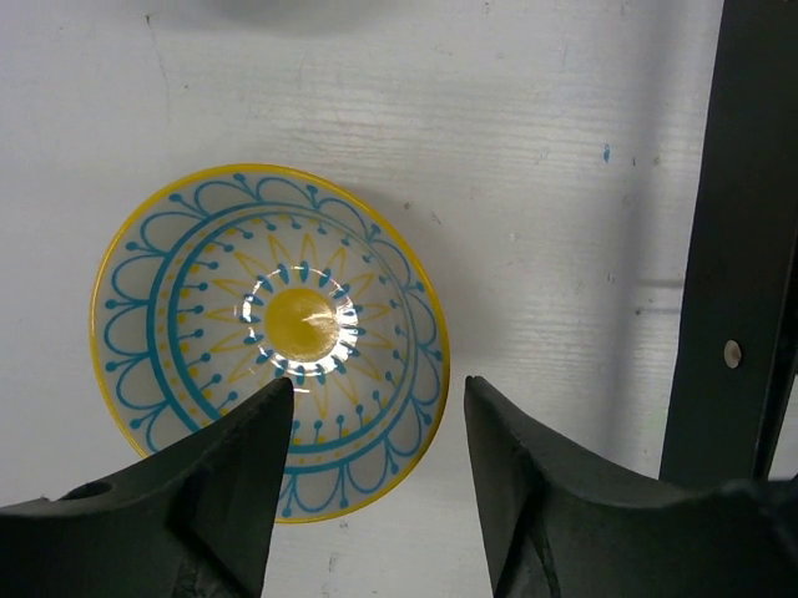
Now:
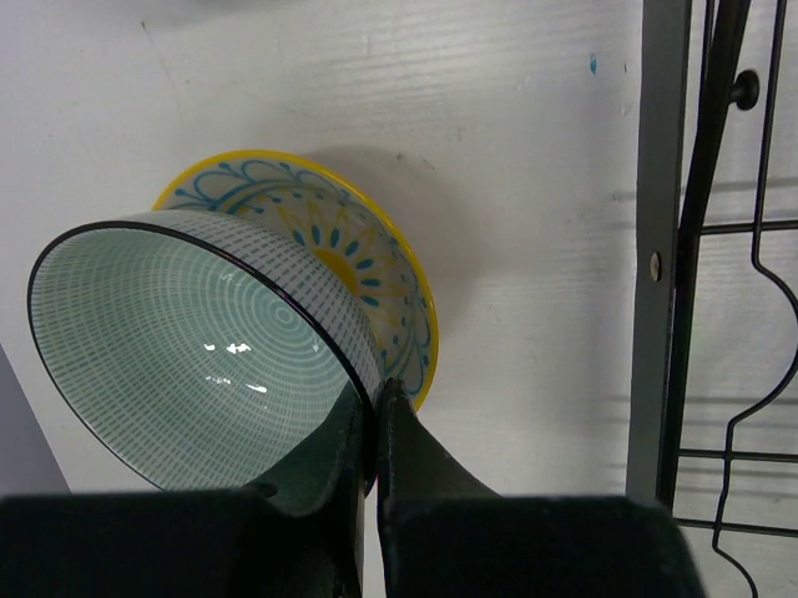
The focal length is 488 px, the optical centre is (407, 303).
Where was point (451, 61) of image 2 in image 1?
[476, 124]
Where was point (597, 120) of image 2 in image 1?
[604, 204]
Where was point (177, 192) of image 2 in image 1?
[172, 197]
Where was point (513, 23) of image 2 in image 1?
[540, 101]
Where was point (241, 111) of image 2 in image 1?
[242, 129]
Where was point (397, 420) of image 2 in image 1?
on the gripper
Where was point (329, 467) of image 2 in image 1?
on the gripper
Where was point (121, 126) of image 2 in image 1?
[90, 118]
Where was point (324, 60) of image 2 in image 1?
[347, 97]
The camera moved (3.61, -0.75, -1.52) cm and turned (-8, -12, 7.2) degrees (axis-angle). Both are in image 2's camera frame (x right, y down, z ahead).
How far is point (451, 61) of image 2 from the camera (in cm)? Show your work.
In image 1: (476, 124)
Lens distortion: small
With the camera's turn undone = (476, 124) rotated by (8, 12, -7.2) degrees = (563, 15)
Disparity in x = 563 - 451 = 112 px
Pixels from centre = 563 - 407 = 156 px
Depth = (focal length · move right - pixels from centre · move ahead) / disparity = (488 · 3.61 - 156 · (-1.52)) / 112 = (1761.68 - (-237.12)) / 112 = 1998.8 / 112 = 17.8 cm
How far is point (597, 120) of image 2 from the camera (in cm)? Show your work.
In image 1: (604, 204)
Lens distortion: small
With the camera's turn undone = (604, 204) rotated by (8, 12, -7.2) degrees = (727, 78)
Disparity in x = 727 - 597 = 130 px
Pixels from centre = 727 - 407 = 320 px
Depth = (focal length · move right - pixels from centre · move ahead) / disparity = (488 · 3.61 - 320 · (-1.52)) / 130 = (1761.68 - (-486.4)) / 130 = 2248.08 / 130 = 17.3 cm
